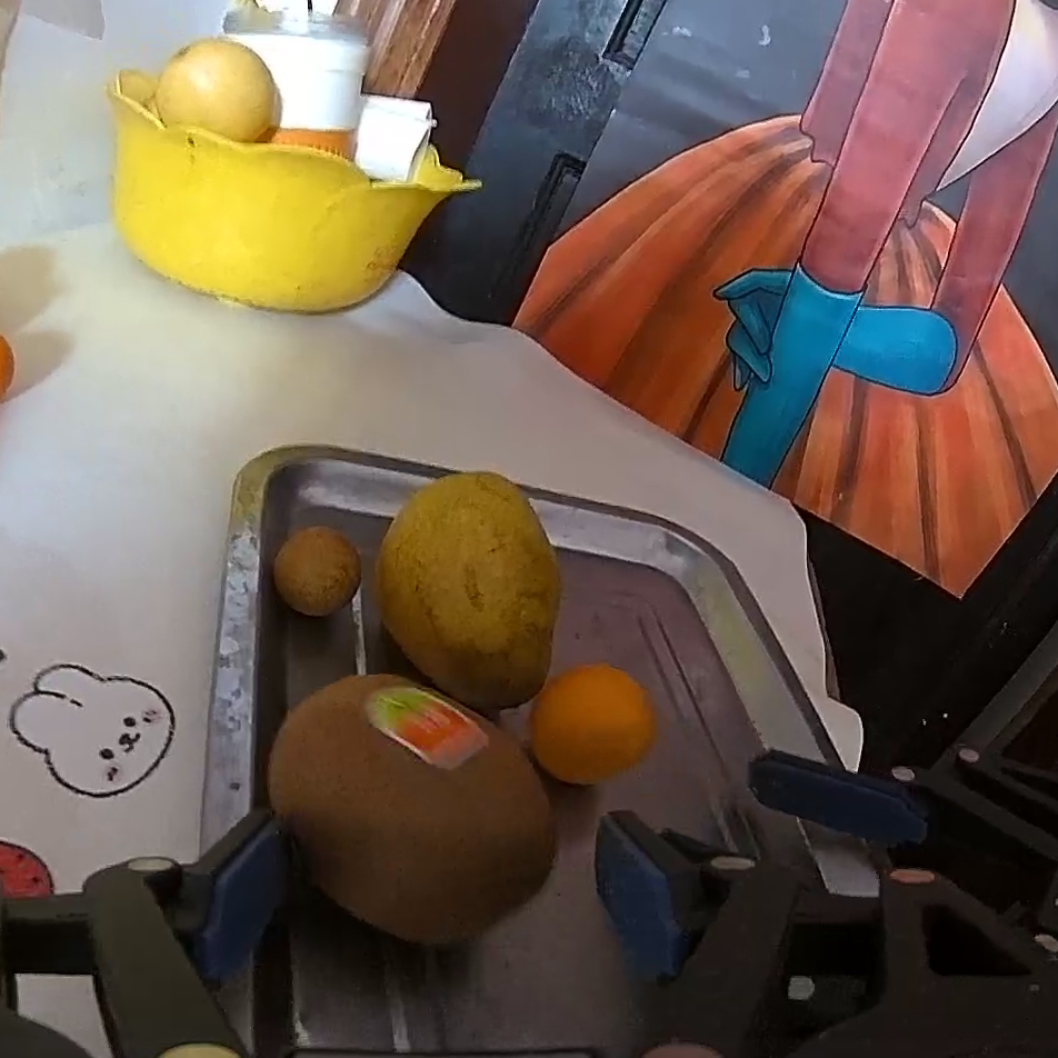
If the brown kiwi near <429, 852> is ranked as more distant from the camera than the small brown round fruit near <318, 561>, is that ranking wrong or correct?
wrong

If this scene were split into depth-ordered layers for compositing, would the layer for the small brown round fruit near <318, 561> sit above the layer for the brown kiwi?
no

